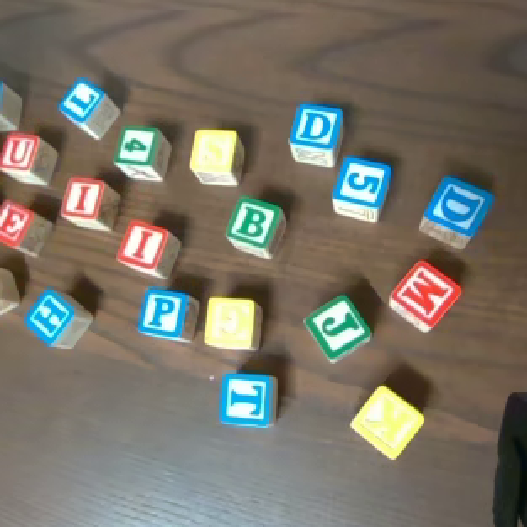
**Question:** From the camera's viewpoint, should the yellow-faced cube at pixel [233, 315] be moved right or left to close the sideways gap to the yellow cube at pixel [389, 420]?
**Answer:** right

**Question:** Turning the photo upside down by flipping it top to bottom, on which side would the block at pixel [462, 202] appear, left or right?
**Answer:** right

**Question:** From the camera's view, which of left or right makes the statement 'the yellow-faced cube at pixel [233, 315] lies to the ___ of the yellow cube at pixel [389, 420]' untrue?
**Answer:** right

